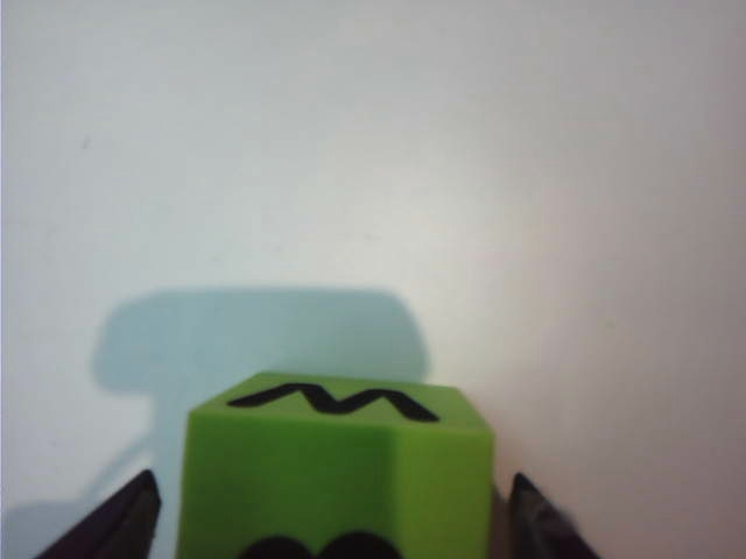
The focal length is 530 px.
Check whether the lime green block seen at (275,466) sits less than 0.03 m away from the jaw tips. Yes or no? yes
